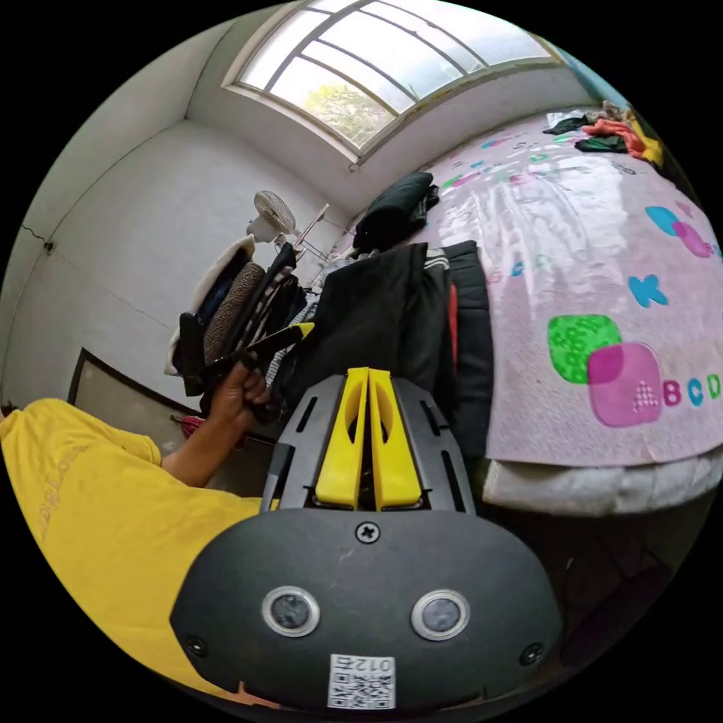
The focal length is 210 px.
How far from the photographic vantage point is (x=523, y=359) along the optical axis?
0.892 feet

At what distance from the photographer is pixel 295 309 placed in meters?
0.51

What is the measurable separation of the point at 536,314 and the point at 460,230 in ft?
1.52

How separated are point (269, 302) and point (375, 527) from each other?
1.783 ft

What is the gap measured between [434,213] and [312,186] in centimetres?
188.0

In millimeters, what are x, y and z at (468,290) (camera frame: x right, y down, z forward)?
(223, -163, 397)

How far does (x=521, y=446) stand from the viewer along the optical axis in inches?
8.55

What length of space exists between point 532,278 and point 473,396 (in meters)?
0.27

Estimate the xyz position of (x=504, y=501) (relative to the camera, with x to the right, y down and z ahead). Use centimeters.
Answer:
(18.8, 17.9, 20.8)

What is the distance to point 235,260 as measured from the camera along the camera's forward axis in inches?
18.82

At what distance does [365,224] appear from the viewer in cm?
84.4

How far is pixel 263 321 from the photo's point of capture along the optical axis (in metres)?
0.48

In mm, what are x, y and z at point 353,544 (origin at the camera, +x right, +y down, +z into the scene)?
(-2, 43, 41)

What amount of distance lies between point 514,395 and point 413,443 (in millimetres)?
278

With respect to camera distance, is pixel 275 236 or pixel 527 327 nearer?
pixel 527 327

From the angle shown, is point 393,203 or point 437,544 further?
point 393,203

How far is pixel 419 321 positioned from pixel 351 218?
2.42 meters

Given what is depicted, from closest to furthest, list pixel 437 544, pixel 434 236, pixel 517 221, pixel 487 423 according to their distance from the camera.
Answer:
pixel 437 544
pixel 487 423
pixel 517 221
pixel 434 236

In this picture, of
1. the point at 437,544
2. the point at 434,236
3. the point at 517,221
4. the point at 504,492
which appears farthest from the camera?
the point at 434,236

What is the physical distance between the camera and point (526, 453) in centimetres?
20.8

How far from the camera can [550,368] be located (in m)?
0.23

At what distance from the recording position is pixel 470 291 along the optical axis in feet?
1.29

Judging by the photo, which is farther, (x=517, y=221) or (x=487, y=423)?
(x=517, y=221)
